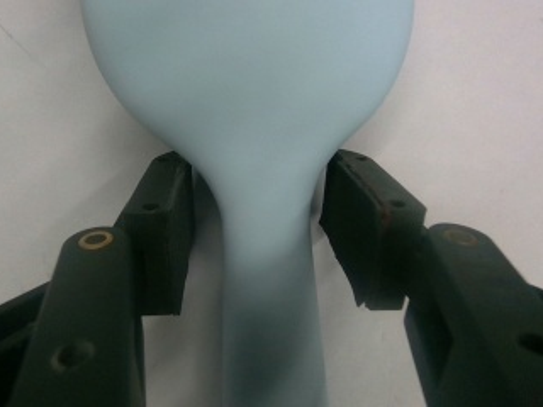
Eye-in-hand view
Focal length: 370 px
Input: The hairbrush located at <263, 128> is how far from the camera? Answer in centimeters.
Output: 7.6cm, roughly.
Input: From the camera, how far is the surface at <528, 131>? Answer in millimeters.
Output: Looks like 126mm.
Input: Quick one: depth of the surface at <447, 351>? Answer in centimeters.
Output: Somewhere near 6.4cm.
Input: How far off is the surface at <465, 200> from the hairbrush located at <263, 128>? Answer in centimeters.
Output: Close to 7.9cm.
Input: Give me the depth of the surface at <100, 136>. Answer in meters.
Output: About 0.102m from the camera.
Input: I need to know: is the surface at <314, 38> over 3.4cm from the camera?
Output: Yes.
